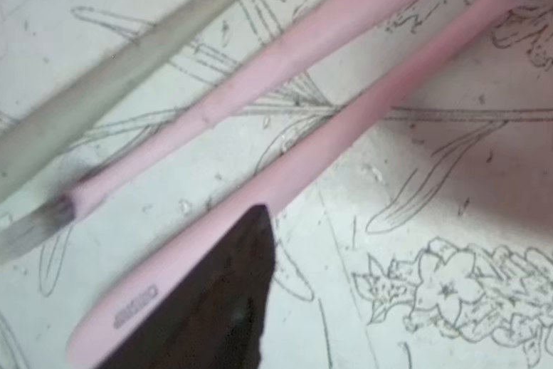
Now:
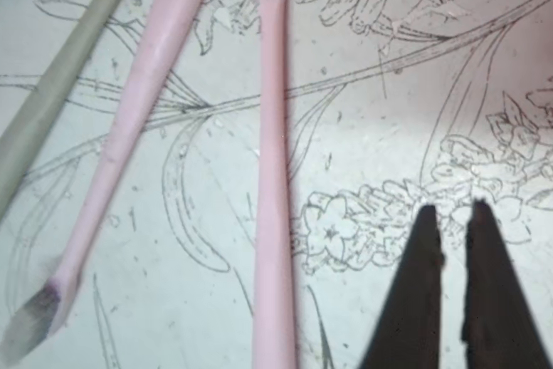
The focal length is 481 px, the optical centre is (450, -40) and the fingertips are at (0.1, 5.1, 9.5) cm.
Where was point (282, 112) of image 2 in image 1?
[421, 136]
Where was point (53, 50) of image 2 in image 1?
[165, 0]
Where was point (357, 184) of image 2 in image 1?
[494, 242]
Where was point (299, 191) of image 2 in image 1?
[418, 232]
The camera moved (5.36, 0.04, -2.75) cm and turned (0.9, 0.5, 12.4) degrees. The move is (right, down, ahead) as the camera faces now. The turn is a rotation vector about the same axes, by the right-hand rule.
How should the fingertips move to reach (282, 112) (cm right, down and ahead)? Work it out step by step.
Match in image 1: (421, 136)
Lens distortion: small
Without the rotation = (421, 136) rotated by (-0.9, -0.5, -12.4) degrees = (456, 147)
Disparity in x = 456 − 282 = 174 px
Pixels from centre = 456 − 450 = 6 px
Depth = (focal length × move right − pixels from centre × move ahead) / disparity = (481 × 5.36 − 6 × (-2.75)) / 174 = (2578.16 − (-16.5)) / 174 = 2594.66 / 174 = 14.9 cm
Right of the camera ≈ -5.2 cm
Down from the camera ≈ 4.4 cm
Offset = (right, down, depth) − fingertips = (-5.2, 4.4, 14.9) − (0.1, 5.1, 9.5) = (-5.3, -0.7, 5.4) cm
Is that point where the fingertips would close? no
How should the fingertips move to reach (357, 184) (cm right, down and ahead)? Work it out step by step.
Match in image 1: (494, 242)
Lens distortion: small
Without the rotation = (494, 242) rotated by (-0.9, -0.5, -12.4) degrees = (551, 236)
Disparity in x = 551 − 357 = 194 px
Pixels from centre = 551 − 450 = 101 px
Depth = (focal length × move right − pixels from centre × move ahead) / disparity = (481 × 5.36 − 101 × (-2.75)) / 194 = (2578.16 − (-277.75)) / 194 = 2855.91 / 194 = 14.7 cm
Right of the camera ≈ -2.9 cm
Down from the camera ≈ 6.4 cm
Offset = (right, down, depth) − fingertips = (-2.9, 6.4, 14.7) − (0.1, 5.1, 9.5) = (-3.0, 1.3, 5.2) cm
Is that point where the fingertips would close? no
